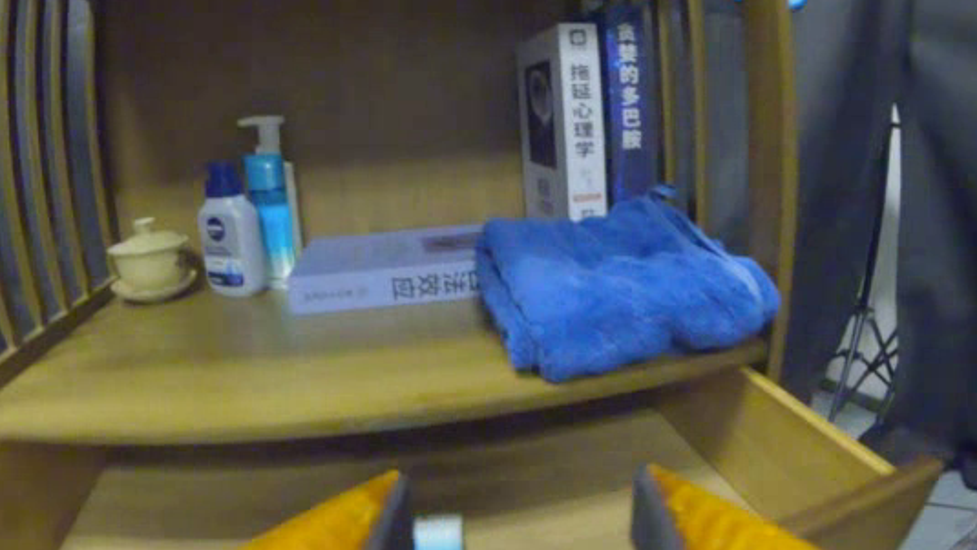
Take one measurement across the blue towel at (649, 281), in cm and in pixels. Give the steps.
Physical span ~ 16.2 cm
Opposite edges: (489, 306), (756, 265)
Span in the image = sqrt((756 - 489)**2 + (306 - 265)**2) = 270 px
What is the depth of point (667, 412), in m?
0.449
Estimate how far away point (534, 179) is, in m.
0.584
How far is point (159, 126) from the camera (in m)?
0.521
